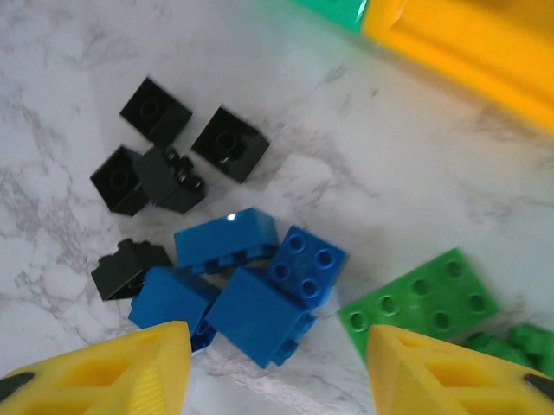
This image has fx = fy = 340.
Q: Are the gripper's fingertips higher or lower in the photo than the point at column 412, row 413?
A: higher
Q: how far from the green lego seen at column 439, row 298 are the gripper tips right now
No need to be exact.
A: 0.09m
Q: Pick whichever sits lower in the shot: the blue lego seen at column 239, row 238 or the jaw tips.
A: the jaw tips
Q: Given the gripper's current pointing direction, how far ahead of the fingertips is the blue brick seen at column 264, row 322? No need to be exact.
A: 0.05m
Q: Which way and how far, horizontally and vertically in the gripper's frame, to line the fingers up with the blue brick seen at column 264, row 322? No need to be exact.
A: 0.01m to the left; 0.04m down
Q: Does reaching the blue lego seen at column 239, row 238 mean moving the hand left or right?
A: left
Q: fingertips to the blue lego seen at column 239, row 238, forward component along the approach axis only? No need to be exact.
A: 0.08m
